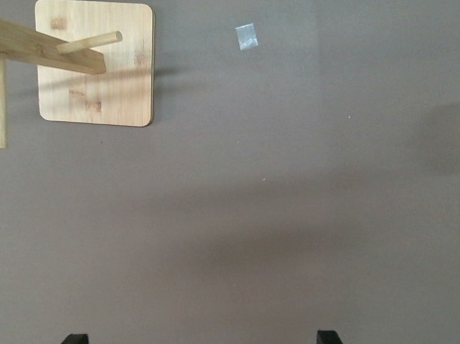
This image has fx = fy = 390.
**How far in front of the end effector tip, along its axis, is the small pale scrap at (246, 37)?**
0.366 m forward.

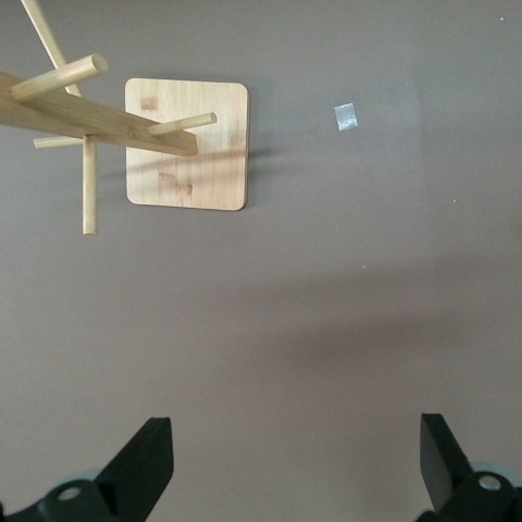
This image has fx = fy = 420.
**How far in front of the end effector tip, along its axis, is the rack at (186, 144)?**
0.360 m forward.

